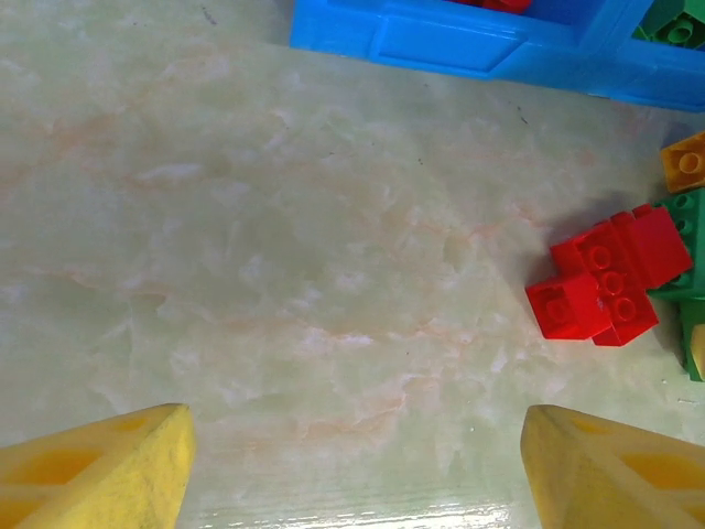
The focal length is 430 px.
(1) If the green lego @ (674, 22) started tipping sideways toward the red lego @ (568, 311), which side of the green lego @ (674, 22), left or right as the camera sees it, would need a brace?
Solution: left
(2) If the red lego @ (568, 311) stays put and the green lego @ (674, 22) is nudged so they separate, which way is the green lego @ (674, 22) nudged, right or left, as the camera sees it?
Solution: right
